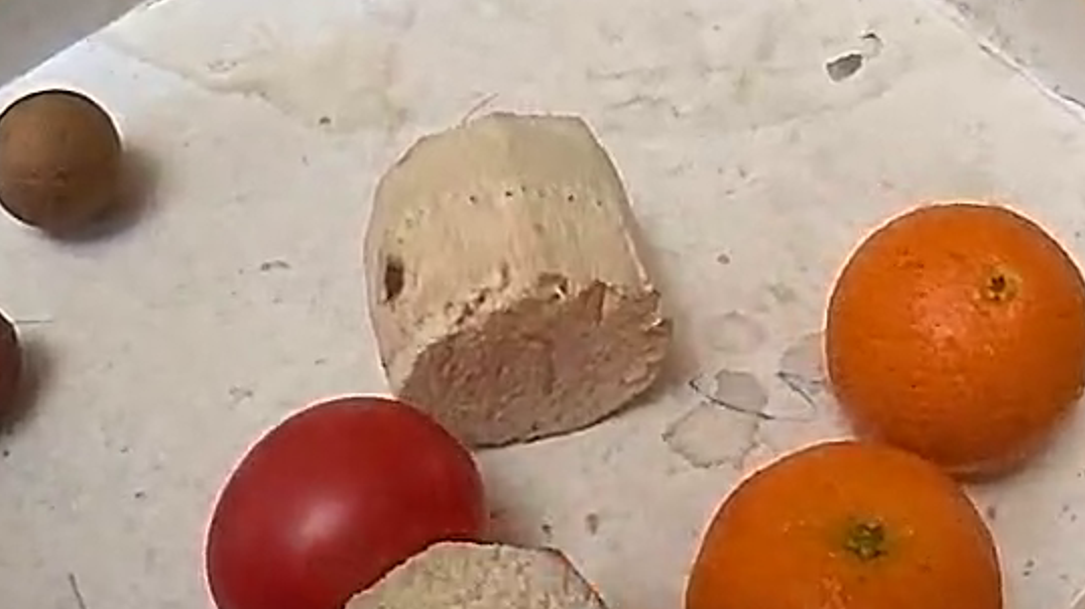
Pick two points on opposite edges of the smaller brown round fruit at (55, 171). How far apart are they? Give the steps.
True span: about 2.1 cm
Endpoints: (55, 89), (55, 232)
Span in the image = 232 - 89 = 143 px
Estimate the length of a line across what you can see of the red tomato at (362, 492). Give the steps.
True span: about 3.2 cm
Endpoints: (212, 594), (449, 434)
Span in the image = sqrt((449 - 212)^2 + (594 - 434)^2) = 286 px
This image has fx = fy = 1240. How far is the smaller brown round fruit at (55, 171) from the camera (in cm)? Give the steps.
Depth = focal length * true span / span in the image = 1240 * 2.1 / 143 = 18.2 cm
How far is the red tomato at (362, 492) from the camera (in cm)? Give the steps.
Depth = focal length * true span / span in the image = 1240 * 3.2 / 286 = 13.9 cm
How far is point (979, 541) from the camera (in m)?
0.123
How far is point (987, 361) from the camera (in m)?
0.137
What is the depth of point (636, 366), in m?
0.155
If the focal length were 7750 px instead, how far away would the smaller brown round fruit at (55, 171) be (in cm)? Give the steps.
Depth = focal length * true span / span in the image = 7750 * 2.1 / 143 = 113.8 cm
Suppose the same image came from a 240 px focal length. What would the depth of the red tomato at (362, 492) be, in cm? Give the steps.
Depth = focal length * true span / span in the image = 240 * 3.2 / 286 = 2.7 cm
